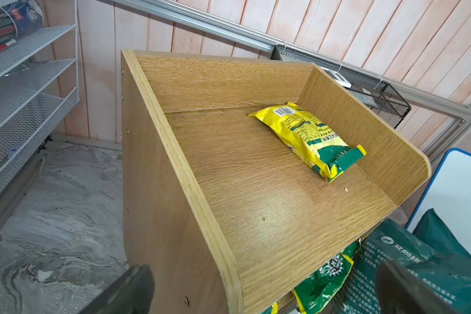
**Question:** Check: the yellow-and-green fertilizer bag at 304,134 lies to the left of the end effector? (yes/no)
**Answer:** no

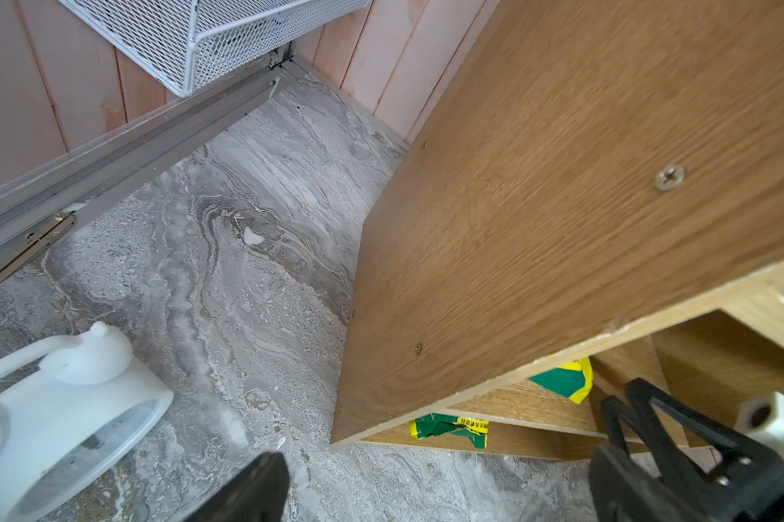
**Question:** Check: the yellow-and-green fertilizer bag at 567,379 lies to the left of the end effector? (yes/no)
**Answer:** no

